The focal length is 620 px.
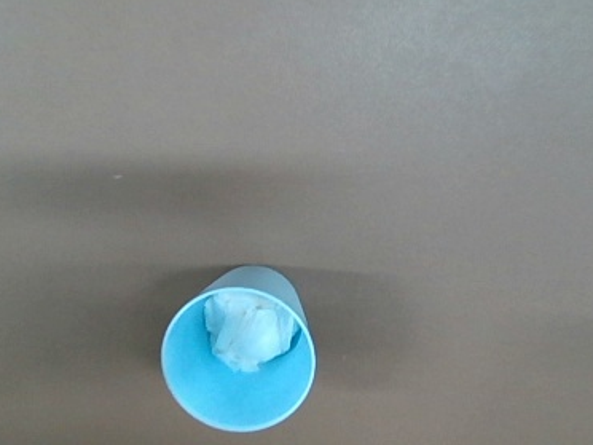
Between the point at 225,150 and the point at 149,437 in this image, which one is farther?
the point at 149,437

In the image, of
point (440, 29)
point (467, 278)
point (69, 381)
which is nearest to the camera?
point (440, 29)

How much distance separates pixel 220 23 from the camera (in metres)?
0.347

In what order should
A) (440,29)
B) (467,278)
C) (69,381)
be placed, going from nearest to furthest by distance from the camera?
(440,29) < (467,278) < (69,381)

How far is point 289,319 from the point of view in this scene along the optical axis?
0.360 m

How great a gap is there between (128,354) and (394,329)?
169 mm

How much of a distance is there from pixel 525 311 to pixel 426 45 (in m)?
0.169

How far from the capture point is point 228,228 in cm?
37.1

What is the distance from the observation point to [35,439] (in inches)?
15.94

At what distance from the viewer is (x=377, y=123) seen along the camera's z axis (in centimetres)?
35.4

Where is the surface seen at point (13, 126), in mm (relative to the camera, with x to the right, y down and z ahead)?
(-167, -56, 364)

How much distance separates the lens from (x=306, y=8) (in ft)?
1.128

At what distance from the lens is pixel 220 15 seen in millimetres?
347

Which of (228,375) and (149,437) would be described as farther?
(149,437)

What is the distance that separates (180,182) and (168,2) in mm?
101

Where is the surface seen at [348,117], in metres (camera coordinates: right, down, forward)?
(0.029, -0.060, 0.354)

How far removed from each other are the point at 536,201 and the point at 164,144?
21.9 centimetres

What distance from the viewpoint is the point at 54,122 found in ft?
1.190

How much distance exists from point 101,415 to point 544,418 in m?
0.285

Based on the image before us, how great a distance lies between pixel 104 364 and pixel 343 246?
171 millimetres

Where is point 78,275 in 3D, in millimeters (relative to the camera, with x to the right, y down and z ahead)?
(-135, 33, 381)

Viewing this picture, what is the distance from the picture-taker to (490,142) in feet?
1.158
